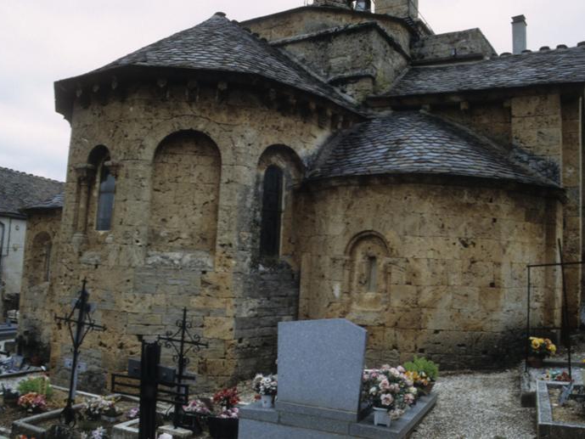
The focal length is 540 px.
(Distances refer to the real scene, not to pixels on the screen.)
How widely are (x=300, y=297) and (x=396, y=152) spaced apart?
3.57 meters

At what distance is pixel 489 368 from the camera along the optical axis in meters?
10.2

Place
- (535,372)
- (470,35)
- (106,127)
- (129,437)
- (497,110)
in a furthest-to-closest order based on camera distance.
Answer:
(470,35)
(497,110)
(106,127)
(535,372)
(129,437)

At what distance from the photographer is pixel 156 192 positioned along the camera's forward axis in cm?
1017

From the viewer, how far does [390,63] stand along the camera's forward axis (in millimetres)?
14967

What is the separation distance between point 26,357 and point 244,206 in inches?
306

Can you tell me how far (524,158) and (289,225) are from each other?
543 cm

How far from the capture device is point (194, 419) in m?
7.33

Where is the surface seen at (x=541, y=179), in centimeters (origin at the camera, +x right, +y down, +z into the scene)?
(518, -83, 1123)

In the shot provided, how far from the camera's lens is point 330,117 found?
12033 millimetres

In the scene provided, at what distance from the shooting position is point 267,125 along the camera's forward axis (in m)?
10.6

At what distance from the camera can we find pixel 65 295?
10.7 metres

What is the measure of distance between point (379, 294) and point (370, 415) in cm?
456

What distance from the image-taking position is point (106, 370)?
9.79 meters

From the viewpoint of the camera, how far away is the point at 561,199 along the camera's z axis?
11467 millimetres

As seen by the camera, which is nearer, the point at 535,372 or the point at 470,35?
the point at 535,372

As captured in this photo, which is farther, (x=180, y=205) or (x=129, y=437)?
(x=180, y=205)

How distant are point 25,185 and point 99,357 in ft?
70.8

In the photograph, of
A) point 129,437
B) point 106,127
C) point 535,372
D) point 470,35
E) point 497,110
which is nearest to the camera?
point 129,437

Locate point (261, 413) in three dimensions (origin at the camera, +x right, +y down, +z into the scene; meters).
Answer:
(-0.37, 2.32, 6.43)

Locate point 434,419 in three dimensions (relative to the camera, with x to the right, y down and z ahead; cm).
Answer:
(191, 269, 727)

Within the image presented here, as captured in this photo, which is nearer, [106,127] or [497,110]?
[106,127]

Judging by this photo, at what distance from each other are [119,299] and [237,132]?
12.4 ft
